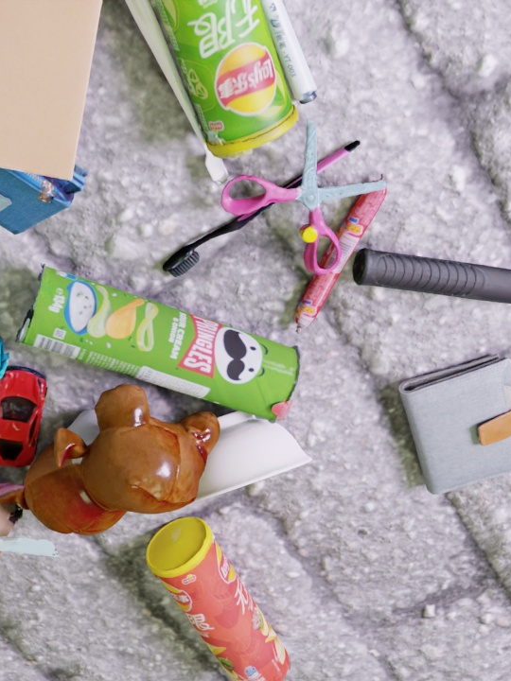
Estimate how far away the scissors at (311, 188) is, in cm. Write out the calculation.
Edges: (226, 182), (341, 267)
True size parallel to the image plane ~ 11.3 cm
Size in the image = sqrt((341 - 226)**2 + (267 - 182)**2) = 143 px
Focal length ~ 870 px
Depth = focal length * true size / size in the image = 870 * 11.3 / 143 = 68.7 cm
